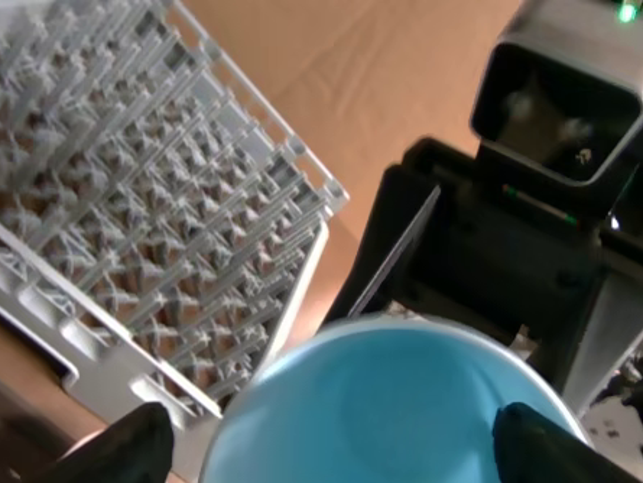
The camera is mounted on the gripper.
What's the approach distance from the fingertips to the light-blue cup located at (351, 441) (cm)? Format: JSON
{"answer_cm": 1.0}
